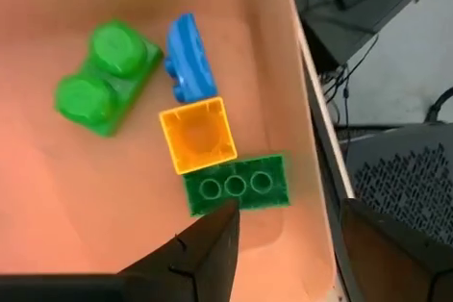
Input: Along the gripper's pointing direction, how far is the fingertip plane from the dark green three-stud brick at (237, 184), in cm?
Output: The dark green three-stud brick at (237, 184): 8.1 centimetres.
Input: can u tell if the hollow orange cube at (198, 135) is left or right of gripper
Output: Pretty sure it's left.
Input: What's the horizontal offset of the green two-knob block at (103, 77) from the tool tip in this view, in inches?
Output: Roughly 3.8 inches to the left.
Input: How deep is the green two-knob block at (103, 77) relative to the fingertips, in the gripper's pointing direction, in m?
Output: Something like 0.076 metres.
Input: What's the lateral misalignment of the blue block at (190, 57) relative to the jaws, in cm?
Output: It's 4.8 centimetres to the left.
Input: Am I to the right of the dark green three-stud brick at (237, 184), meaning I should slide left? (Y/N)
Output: Y
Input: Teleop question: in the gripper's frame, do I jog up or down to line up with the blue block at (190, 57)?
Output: In the end effector's frame, the vertical direction toward the blue block at (190, 57) is up.
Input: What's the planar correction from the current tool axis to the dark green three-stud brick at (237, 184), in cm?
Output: It's 2.5 centimetres to the left and 2.8 centimetres down in the gripper's frame.
